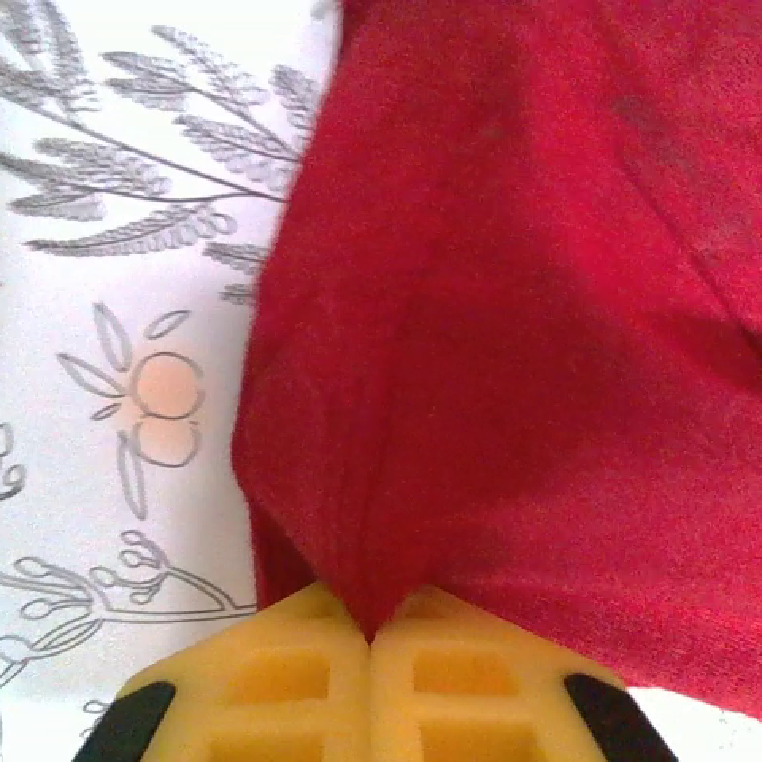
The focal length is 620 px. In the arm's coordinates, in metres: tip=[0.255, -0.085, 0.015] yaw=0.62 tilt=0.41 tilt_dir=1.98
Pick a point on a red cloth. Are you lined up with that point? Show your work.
Red cloth: at (553, 372)
Where the gripper would land: (366, 600)
Offset right in the picture ≈ 0.028 m
Offset up in the picture ≈ 0.035 m
Picture right, in the arm's axes = (cos(yaw), sin(yaw)) = (cos(0.62), sin(0.62)) = (0.814, 0.581)
Picture up, in the arm's axes = (-sin(yaw), cos(yaw)) = (-0.581, 0.814)
Move = offset right × picture right + offset up × picture up = 0.028 × (0.814, 0.581) + 0.035 × (-0.581, 0.814) = (0.002, 0.045) m
New position = tip + move = (0.255, -0.085) + (0.002, 0.045) = (0.257, -0.040) m
Length of the move = √(0.002² + 0.045²) = 0.045 m
Lined up (within 0.02 m)? 0.045 ≥ 0.02, so no
